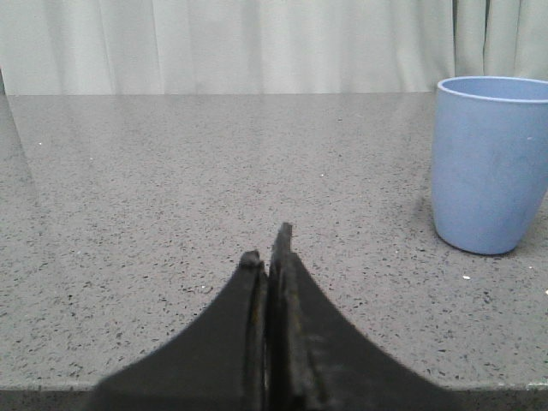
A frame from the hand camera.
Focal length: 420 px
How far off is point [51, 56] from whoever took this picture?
Approximately 74.5 cm.

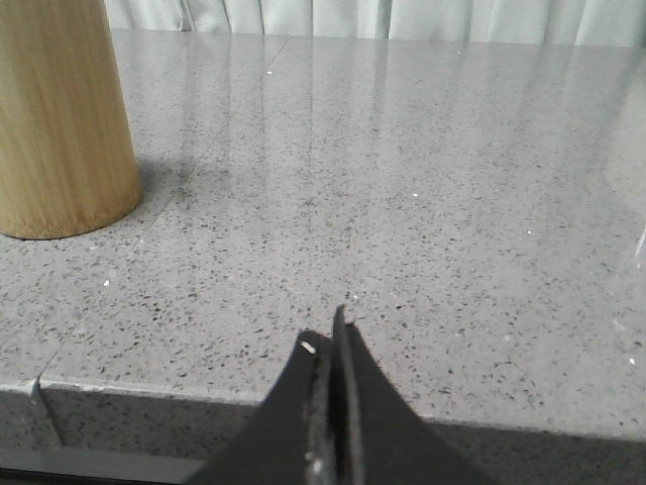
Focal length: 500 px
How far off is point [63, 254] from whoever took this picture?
Approximately 25.2 cm.

